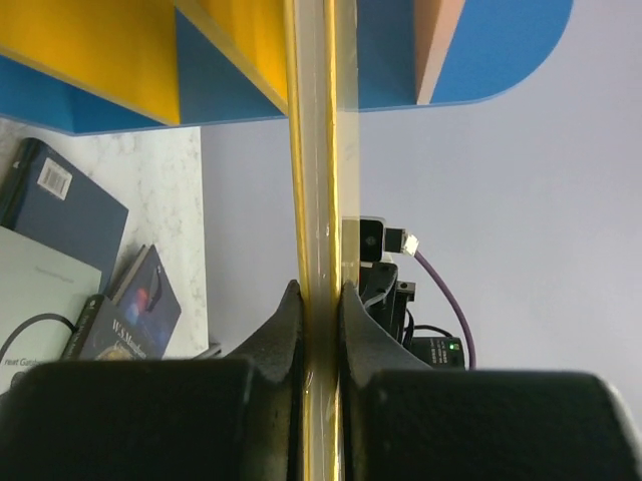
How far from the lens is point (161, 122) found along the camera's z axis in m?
0.41

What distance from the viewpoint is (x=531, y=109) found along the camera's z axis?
71.5 centimetres

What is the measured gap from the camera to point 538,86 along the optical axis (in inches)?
27.97

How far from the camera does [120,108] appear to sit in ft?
1.42

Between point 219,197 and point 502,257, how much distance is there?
1.862 ft

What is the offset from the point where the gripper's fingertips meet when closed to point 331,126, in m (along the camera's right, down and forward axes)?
(0.003, -0.049, -0.047)

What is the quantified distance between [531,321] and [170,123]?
0.69 metres

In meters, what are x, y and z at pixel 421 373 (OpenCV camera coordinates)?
(0.008, 0.012, 0.035)

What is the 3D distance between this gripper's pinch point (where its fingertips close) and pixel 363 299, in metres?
0.14

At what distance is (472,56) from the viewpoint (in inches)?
14.62

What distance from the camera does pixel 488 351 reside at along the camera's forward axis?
0.75 metres

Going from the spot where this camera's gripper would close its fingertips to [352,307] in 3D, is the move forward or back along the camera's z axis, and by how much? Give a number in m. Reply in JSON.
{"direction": "back", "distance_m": 0.034}

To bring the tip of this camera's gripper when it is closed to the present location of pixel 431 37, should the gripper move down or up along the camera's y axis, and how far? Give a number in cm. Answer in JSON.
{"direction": "up", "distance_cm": 15.0}

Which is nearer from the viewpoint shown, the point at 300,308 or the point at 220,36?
the point at 300,308

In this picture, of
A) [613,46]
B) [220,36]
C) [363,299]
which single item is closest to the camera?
[220,36]

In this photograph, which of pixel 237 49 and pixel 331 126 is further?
pixel 237 49

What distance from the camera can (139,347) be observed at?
0.48m

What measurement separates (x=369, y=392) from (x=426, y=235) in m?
0.74

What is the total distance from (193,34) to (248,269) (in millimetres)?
480

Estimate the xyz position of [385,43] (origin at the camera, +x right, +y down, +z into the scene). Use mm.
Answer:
(58, -195, 383)

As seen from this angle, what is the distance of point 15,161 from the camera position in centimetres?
38.1

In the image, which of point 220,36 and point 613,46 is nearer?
point 220,36

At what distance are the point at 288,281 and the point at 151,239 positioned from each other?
0.28 metres

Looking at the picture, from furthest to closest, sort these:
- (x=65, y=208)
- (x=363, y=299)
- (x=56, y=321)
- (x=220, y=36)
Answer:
(x=65, y=208)
(x=56, y=321)
(x=363, y=299)
(x=220, y=36)

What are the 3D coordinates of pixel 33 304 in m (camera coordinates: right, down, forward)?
(-0.254, 0.054, 0.338)

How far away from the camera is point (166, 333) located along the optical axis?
59.7cm

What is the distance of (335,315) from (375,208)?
0.66 meters
